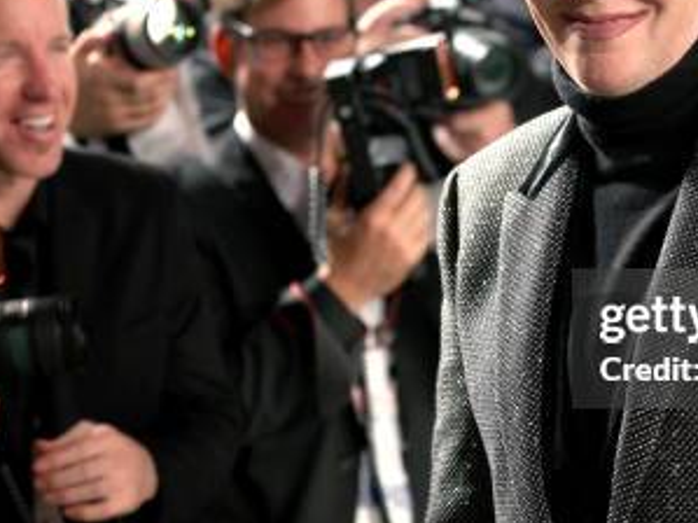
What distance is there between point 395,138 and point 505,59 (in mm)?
293

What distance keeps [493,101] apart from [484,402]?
260 centimetres

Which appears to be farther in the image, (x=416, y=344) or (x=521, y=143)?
(x=416, y=344)

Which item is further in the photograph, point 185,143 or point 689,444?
point 185,143

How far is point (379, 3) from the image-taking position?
699 cm

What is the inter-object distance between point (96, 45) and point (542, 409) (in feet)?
7.61

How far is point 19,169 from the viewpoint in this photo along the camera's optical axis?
17.2 ft

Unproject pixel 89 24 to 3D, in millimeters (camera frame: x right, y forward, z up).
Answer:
(-343, 6094, 313)

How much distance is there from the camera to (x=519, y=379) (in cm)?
380

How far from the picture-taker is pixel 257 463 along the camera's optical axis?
601cm

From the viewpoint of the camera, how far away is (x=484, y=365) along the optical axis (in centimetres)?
391

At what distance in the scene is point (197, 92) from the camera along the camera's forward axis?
6.79 meters

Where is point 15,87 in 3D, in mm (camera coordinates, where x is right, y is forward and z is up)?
(-382, 5280, 199)

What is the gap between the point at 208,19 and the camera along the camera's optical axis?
6.58m

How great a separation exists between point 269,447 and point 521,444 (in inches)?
88.5

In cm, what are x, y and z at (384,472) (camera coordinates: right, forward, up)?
(5, 620, -28)

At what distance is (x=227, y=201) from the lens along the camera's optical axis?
6.13m

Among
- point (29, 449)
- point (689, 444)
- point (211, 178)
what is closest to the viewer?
point (689, 444)

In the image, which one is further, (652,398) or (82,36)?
(82,36)

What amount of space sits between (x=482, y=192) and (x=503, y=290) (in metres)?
0.17

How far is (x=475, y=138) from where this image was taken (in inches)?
270

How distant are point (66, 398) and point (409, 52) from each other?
926 mm

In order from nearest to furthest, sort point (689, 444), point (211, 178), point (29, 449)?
point (689, 444)
point (29, 449)
point (211, 178)
